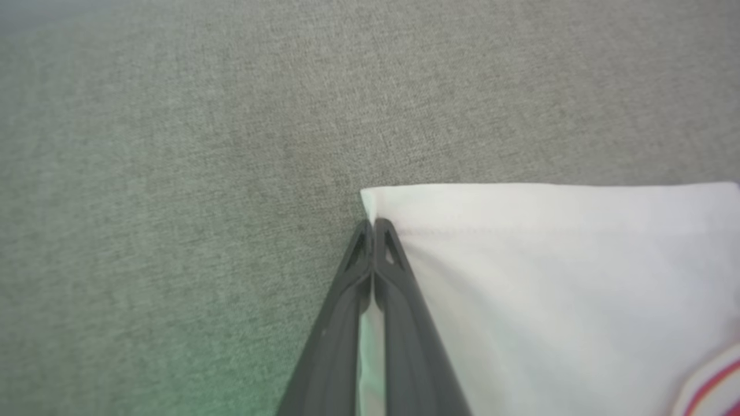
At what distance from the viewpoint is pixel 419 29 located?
0.115 meters

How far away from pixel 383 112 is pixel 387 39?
0.034 meters

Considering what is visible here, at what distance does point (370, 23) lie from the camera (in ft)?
0.375

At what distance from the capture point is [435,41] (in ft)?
0.373

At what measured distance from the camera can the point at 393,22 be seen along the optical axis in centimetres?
11.5

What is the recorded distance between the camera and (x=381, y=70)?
4.32 inches

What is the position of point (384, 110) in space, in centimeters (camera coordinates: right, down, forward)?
(0.6, -4.2, 10.7)

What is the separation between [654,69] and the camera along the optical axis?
11.9 centimetres

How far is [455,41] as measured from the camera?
0.114m

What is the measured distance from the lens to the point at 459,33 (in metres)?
0.116

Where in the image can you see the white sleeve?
[548, 277]

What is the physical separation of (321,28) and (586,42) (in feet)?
0.382

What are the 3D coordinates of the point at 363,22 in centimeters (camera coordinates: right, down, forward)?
(-0.2, -8.3, 11.4)

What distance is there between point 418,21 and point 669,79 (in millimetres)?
121
